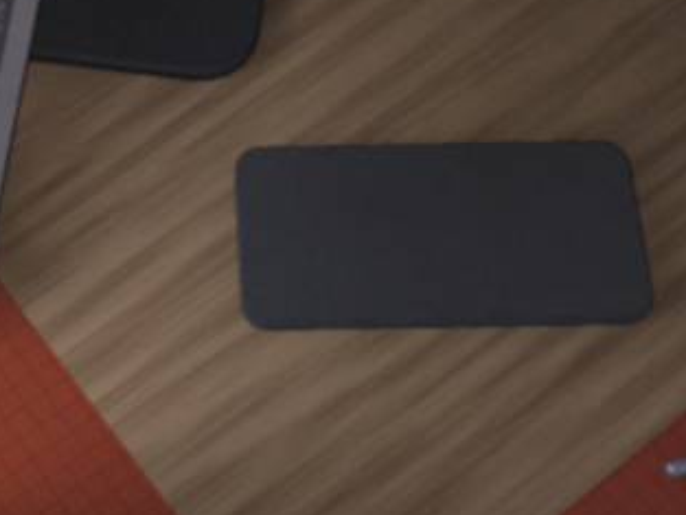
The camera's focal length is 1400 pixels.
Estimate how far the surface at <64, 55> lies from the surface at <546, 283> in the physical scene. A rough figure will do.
~8in.
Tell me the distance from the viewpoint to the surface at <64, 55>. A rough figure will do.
~23in.
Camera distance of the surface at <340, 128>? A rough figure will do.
~23in.
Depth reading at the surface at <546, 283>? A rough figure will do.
~22in.
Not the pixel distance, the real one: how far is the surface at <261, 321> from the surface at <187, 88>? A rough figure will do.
~4in.
